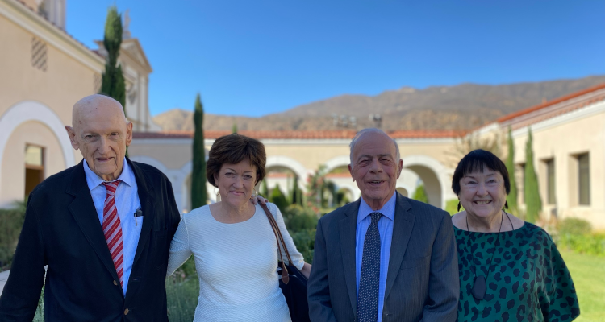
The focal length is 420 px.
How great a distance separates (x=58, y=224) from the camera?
204cm

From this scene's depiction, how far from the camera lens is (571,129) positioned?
12.0 meters

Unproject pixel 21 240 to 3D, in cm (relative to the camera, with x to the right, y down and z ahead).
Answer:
(-138, 39, 205)

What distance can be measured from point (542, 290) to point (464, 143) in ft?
48.2

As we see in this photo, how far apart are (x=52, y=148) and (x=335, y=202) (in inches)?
857

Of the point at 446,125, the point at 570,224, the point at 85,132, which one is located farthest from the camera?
the point at 446,125

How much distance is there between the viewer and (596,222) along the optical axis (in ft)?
36.4

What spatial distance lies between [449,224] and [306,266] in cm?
102

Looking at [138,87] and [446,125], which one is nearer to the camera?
[138,87]

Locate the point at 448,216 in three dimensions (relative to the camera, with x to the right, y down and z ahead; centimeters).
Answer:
(77, 29, 220)

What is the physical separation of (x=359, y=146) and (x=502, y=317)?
1215mm

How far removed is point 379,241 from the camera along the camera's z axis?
220cm

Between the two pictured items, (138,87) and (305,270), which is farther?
(138,87)

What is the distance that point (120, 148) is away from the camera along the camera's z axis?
7.19ft

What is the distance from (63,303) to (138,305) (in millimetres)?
343

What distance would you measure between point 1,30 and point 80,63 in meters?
3.32

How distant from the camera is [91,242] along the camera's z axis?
6.68 feet

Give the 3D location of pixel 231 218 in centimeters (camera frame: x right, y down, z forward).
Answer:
(-42, 34, 248)

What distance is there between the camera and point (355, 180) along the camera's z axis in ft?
7.75

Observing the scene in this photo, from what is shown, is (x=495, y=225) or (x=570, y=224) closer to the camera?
(x=495, y=225)

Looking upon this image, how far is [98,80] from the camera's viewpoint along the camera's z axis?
13.2 metres

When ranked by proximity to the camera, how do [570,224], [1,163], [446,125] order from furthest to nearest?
[446,125]
[570,224]
[1,163]

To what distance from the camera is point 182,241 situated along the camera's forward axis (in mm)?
2432
